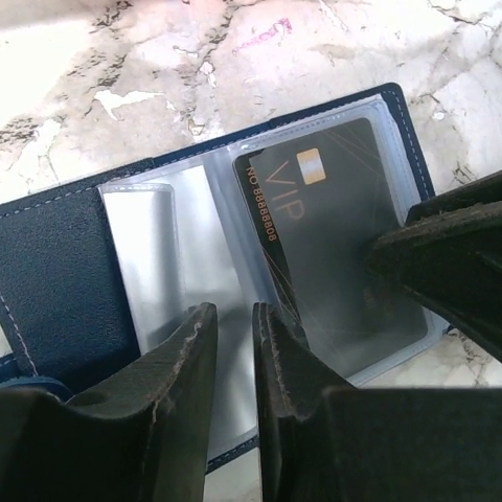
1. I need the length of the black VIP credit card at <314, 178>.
roughly 8 centimeters
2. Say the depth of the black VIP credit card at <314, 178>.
roughly 17 centimeters
